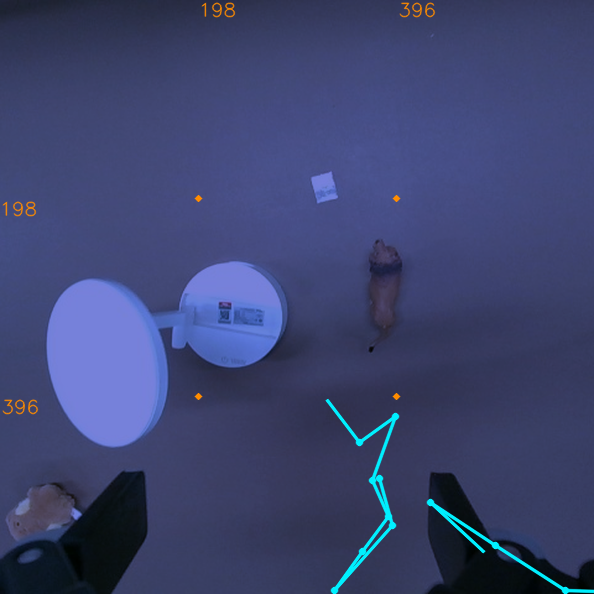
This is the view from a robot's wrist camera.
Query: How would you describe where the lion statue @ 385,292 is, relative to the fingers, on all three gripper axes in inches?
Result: 3.0 inches right, 1.7 inches up and 13.1 inches forward from the fingertips.
